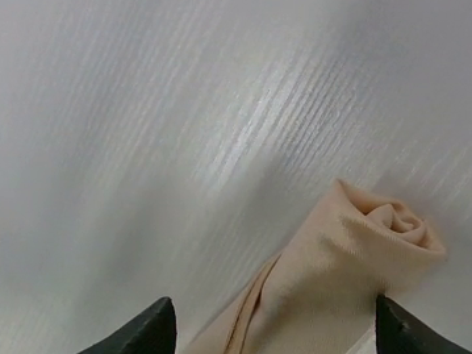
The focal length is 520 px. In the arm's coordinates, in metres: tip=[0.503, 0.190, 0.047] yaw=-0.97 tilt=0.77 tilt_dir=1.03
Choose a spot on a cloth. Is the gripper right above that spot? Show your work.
Cloth: pixel (359, 249)
Going straight down, the gripper lands at: (286, 293)
Gap right in the picture ≈ 0.022 m
Gap up in the picture ≈ 0.015 m
Picture right, in the arm's axes = (cos(yaw), sin(yaw)) = (cos(-0.97), sin(-0.97)) = (0.565, -0.825)
Picture up, in the arm's axes = (-sin(yaw), cos(yaw)) = (0.825, 0.565)
Move = gap right * picture right + gap up * picture up = 0.022 * (0.565, -0.825) + 0.015 * (0.825, 0.565) = (0.025, -0.010) m
Goal = tip + move = (0.503, 0.190) + (0.025, -0.010) = (0.528, 0.180) m
Length of the move = sqrt(0.025^2 + (-0.010)^2) = 0.027 m
Lined up (within 0.02 m)? 0.027 >= 0.02, so no
